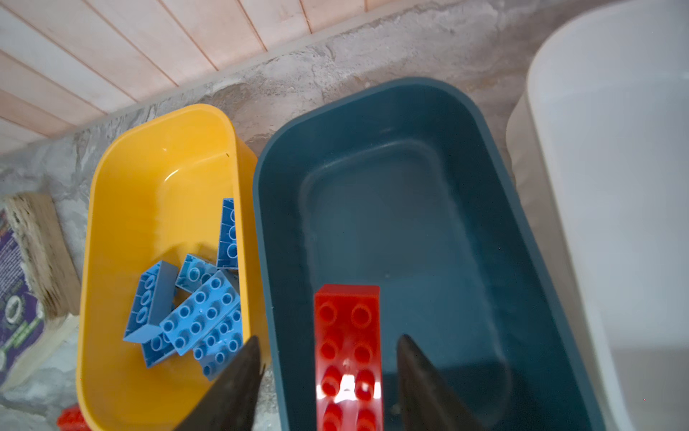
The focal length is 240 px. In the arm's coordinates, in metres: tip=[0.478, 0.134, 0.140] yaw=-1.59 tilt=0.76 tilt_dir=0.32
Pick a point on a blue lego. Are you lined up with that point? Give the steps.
Blue lego: at (154, 297)
Where the gripper would land if lowered straight down: (325, 348)
Offset right in the picture ≈ -0.190 m
Offset up in the picture ≈ 0.007 m
Picture right, in the arm's axes = (cos(yaw), sin(yaw)) = (cos(-1.59), sin(-1.59)) = (-0.019, -1.000)
Picture up, in the arm's axes = (-sin(yaw), cos(yaw)) = (1.000, -0.019)
Move = offset right × picture right + offset up × picture up = -0.190 × (-0.019, -1.000) + 0.007 × (1.000, -0.019) = (0.011, 0.190) m
Target = tip + move = (0.478, 0.134) + (0.011, 0.190) = (0.489, 0.324) m
Distance to move = √(0.011² + 0.190²) = 0.190 m
Lined up (within 0.02 m)? 0.190 ≥ 0.02, so no
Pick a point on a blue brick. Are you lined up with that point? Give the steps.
Blue brick: at (204, 309)
Where the gripper would land if lowered straight down: (325, 348)
Offset right in the picture ≈ -0.133 m
Offset up in the picture ≈ -0.001 m
Picture right, in the arm's axes = (cos(yaw), sin(yaw)) = (cos(-1.59), sin(-1.59)) = (-0.019, -1.000)
Picture up, in the arm's axes = (-sin(yaw), cos(yaw)) = (1.000, -0.019)
Move = offset right × picture right + offset up × picture up = -0.133 × (-0.019, -1.000) + (-0.001) × (1.000, -0.019) = (0.002, 0.133) m
Target = tip + move = (0.478, 0.134) + (0.002, 0.133) = (0.480, 0.267) m
Distance to move = √(0.002² + 0.133²) = 0.133 m
Lined up (within 0.02 m)? 0.133 ≥ 0.02, so no
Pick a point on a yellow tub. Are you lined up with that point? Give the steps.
Yellow tub: at (180, 162)
Where the gripper would land if lowered straight down: (325, 348)
Offset right in the picture ≈ -0.207 m
Offset up in the picture ≈ 0.145 m
Picture right, in the arm's axes = (cos(yaw), sin(yaw)) = (cos(-1.59), sin(-1.59)) = (-0.019, -1.000)
Picture up, in the arm's axes = (-sin(yaw), cos(yaw)) = (1.000, -0.019)
Move = offset right × picture right + offset up × picture up = -0.207 × (-0.019, -1.000) + 0.145 × (1.000, -0.019) = (0.149, 0.204) m
Target = tip + move = (0.478, 0.134) + (0.149, 0.204) = (0.627, 0.338) m
Distance to move = √(0.149² + 0.204²) = 0.253 m
Lined up (within 0.02 m)? 0.253 ≥ 0.02, so no
